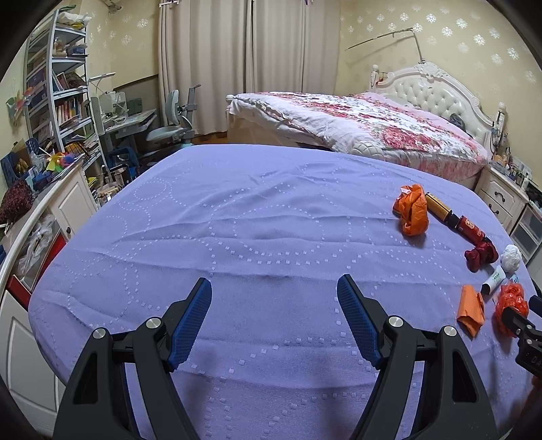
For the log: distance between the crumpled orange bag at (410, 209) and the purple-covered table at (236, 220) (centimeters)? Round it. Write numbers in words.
twenty-one centimetres
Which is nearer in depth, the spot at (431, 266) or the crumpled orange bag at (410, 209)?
the spot at (431, 266)
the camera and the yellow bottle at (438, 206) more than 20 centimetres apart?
yep
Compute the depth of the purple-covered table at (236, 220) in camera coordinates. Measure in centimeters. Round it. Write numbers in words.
twenty-four centimetres
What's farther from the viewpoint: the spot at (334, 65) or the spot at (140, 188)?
the spot at (334, 65)
